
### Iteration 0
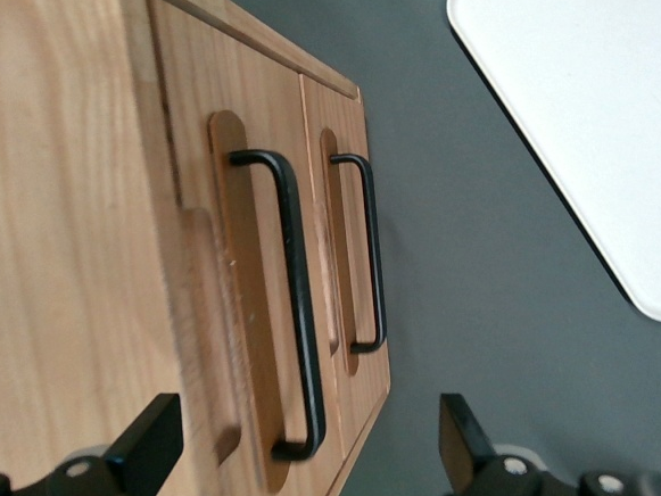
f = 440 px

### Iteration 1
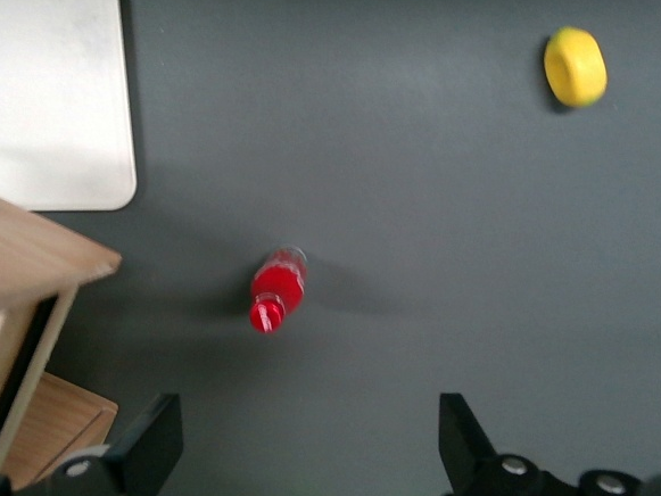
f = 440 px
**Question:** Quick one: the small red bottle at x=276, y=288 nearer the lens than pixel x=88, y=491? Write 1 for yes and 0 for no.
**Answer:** 0

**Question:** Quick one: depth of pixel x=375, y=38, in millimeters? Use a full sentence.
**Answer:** Pixel x=375, y=38 appears at a camera distance of 500 millimetres.

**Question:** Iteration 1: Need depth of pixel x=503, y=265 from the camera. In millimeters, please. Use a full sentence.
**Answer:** The range from the camera to pixel x=503, y=265 is 552 millimetres.

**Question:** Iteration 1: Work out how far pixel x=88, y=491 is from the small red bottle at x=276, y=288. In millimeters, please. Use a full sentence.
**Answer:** From pixel x=88, y=491 to the small red bottle at x=276, y=288 it is 322 millimetres.

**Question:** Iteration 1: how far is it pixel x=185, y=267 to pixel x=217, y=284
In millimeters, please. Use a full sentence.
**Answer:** Pixel x=185, y=267 and pixel x=217, y=284 sit about 45 millimetres from each other.

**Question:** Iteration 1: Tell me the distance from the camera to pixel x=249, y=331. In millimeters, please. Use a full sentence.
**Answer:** Pixel x=249, y=331 appears at a camera distance of 566 millimetres.

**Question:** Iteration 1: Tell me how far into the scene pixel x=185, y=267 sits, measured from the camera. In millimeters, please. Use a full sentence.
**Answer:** The camera sees pixel x=185, y=267 at a depth of 552 millimetres.

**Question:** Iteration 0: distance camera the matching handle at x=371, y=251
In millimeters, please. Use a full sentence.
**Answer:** The matching handle at x=371, y=251 appears at a camera distance of 367 millimetres.

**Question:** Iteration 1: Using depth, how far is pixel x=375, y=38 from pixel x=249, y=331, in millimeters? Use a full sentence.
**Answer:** Pixel x=249, y=331 lies at a distance from pixel x=375, y=38 of about 387 millimetres.

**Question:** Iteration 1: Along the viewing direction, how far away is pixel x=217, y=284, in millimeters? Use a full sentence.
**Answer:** The camera is separated from pixel x=217, y=284 by 556 millimetres.

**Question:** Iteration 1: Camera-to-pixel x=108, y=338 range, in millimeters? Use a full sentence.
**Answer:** Pixel x=108, y=338 is at a depth of 568 millimetres.

